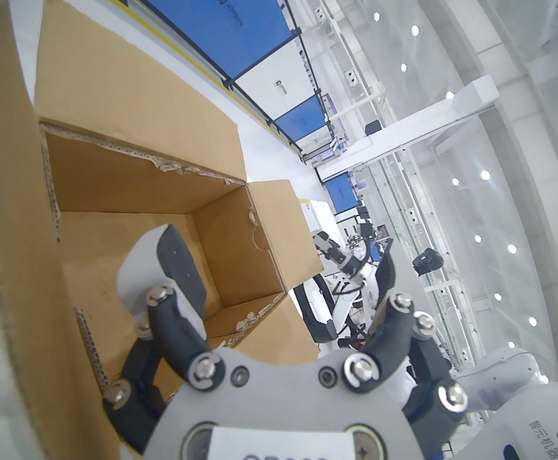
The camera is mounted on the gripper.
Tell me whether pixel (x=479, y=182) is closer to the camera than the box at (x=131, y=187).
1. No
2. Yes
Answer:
1
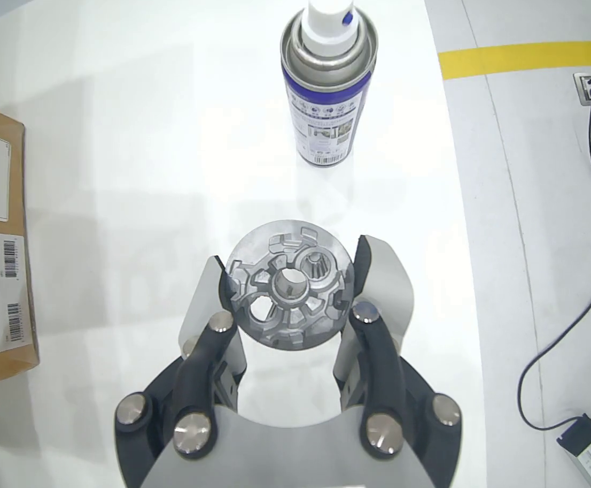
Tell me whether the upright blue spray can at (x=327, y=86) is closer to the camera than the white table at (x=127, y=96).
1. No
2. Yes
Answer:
2
